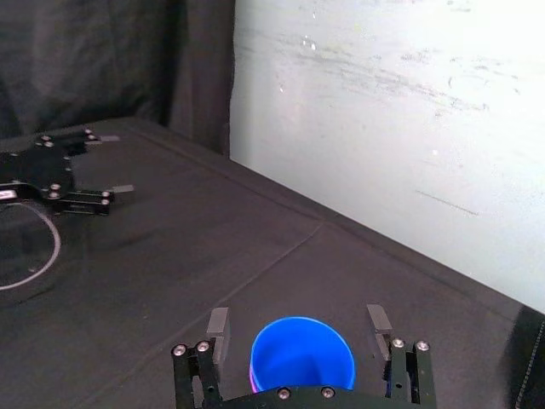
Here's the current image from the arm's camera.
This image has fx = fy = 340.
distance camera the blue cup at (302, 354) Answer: 25.4 cm
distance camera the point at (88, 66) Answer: 68.0 cm
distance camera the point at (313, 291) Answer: 37.5 cm
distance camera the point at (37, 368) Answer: 28.0 cm
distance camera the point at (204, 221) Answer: 46.9 cm
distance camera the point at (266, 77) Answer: 85.7 cm
